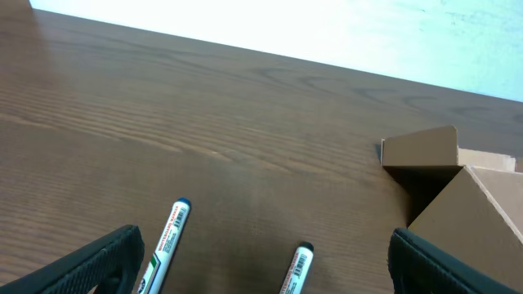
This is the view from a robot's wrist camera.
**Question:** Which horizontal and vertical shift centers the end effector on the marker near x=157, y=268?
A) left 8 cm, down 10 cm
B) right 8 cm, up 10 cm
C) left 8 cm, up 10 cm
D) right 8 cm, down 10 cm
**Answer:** A) left 8 cm, down 10 cm

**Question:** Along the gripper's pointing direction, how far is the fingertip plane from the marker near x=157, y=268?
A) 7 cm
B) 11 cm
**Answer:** A) 7 cm

